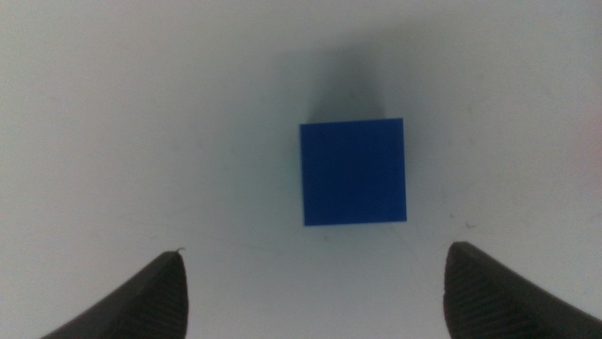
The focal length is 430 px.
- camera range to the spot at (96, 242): 26.4 cm.
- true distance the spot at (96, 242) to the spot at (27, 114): 8.9 cm.
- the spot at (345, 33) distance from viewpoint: 25.0 cm.
